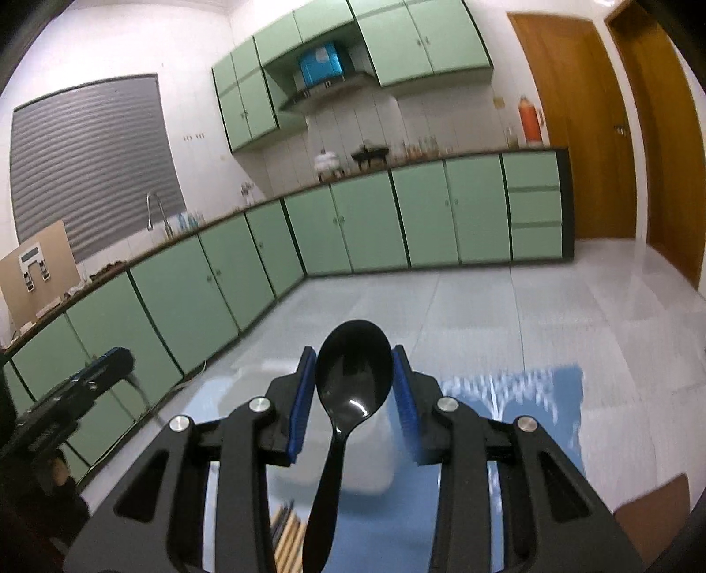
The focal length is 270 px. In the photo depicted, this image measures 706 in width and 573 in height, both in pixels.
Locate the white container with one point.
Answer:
(375, 459)

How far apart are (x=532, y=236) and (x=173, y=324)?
7.317 ft

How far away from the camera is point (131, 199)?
1398mm

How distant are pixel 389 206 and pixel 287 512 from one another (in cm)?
179.2

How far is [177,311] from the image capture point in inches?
50.94

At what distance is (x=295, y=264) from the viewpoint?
7.394 feet

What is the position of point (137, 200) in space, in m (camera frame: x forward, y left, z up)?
(1.444, 1.595, 0.649)

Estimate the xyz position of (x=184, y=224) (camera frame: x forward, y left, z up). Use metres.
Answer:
(1.821, 1.352, 0.516)

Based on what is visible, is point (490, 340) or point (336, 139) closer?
point (490, 340)

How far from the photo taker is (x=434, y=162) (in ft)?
4.93

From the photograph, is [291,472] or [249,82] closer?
[291,472]

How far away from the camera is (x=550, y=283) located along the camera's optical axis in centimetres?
130.1

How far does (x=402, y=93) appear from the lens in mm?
1685

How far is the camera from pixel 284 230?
7.062 ft

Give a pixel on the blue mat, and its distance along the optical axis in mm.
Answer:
(530, 397), 254 mm

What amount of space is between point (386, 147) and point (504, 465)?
83.44 inches

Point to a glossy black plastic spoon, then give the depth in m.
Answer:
(353,384), 0.112 m

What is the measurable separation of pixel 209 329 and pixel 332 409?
1.62 metres

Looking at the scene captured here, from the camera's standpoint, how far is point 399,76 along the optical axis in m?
1.37

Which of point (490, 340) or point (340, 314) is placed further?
point (340, 314)
